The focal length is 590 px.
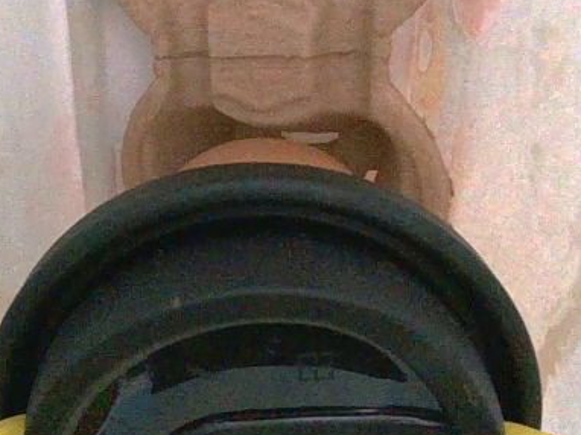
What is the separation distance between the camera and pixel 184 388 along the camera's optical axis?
7.0 centimetres

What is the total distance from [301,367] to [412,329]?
0.01 metres

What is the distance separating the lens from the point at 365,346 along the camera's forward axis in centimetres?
7.0

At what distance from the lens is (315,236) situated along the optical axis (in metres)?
0.08

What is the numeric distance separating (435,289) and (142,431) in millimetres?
44

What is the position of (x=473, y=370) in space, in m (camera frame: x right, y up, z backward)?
(0.023, -0.019, -0.074)

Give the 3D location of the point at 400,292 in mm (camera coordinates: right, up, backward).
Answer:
(14, -10, -75)

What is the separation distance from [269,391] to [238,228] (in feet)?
0.07

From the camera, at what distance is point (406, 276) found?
0.266 feet

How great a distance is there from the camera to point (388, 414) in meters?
0.07

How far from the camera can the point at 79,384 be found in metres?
0.07

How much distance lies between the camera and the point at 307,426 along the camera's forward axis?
0.07m

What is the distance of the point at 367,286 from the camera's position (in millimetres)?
72

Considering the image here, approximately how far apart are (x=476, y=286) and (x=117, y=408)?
0.167 feet

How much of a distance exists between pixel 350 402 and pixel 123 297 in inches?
1.22

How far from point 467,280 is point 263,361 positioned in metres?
0.03

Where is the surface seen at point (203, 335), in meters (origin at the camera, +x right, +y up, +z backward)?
(-0.010, -0.014, -0.069)

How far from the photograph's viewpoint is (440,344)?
7.1 cm
